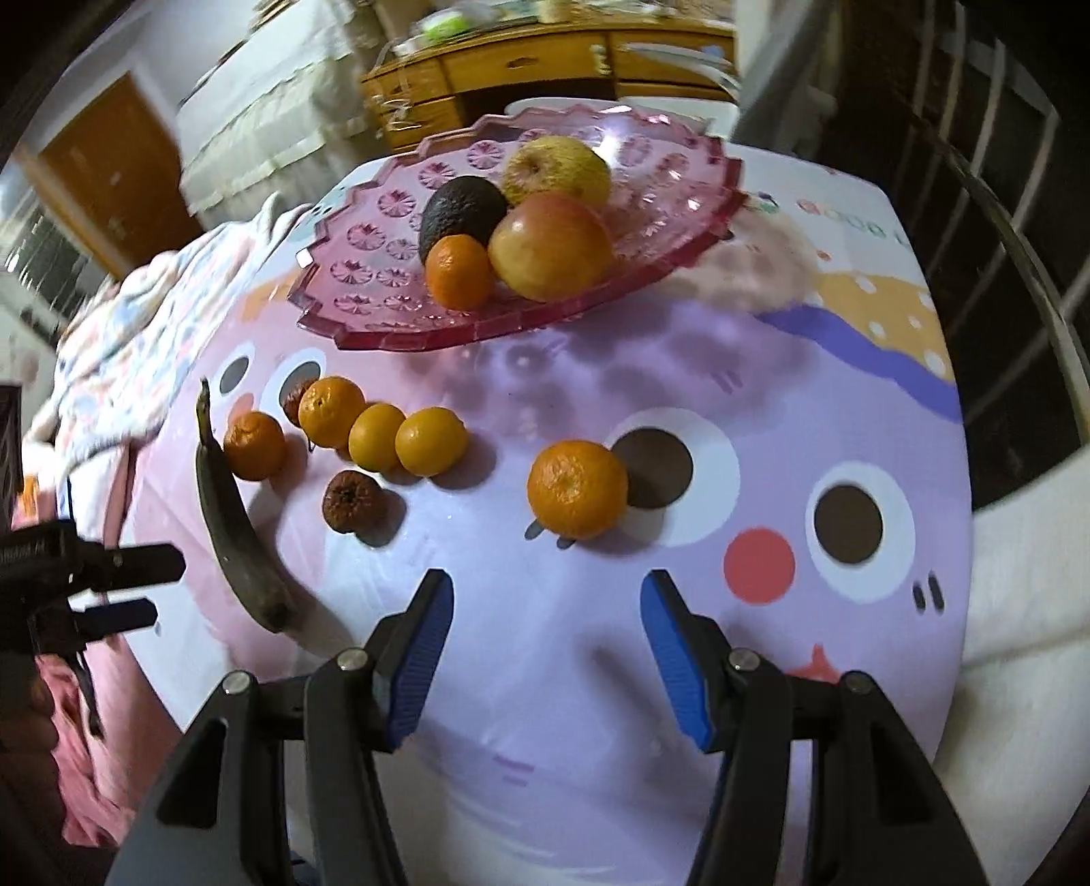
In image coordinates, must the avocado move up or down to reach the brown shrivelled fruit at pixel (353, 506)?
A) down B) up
A
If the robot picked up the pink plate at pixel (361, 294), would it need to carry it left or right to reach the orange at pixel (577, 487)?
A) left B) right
B
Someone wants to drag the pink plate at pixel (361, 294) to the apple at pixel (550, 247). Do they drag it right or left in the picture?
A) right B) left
A
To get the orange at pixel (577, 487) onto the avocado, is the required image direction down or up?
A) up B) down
A
